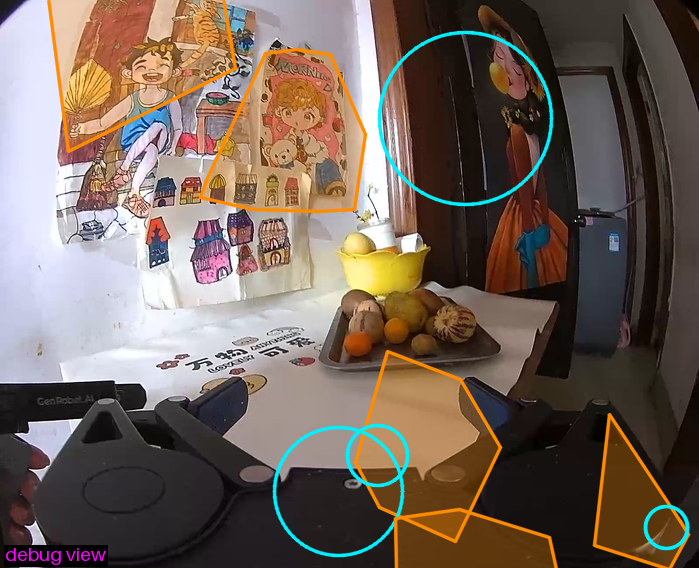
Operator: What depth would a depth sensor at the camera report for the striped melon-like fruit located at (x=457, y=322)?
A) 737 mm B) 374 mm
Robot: B
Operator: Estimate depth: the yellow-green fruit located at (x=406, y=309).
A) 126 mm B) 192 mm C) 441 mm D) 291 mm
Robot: C
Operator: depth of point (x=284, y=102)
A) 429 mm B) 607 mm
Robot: B
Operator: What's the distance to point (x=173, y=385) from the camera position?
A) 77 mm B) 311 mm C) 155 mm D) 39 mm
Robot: B
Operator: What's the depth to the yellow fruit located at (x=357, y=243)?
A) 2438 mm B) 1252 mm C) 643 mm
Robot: C
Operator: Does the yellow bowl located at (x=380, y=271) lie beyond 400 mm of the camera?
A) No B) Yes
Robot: B
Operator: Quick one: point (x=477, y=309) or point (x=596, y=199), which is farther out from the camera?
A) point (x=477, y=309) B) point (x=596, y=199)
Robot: B
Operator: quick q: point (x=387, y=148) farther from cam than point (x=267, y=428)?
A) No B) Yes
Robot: B
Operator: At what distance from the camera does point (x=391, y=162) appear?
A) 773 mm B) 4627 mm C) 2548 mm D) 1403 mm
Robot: A
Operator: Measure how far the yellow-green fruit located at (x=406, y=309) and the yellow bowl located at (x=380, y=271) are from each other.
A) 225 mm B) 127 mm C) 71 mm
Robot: A
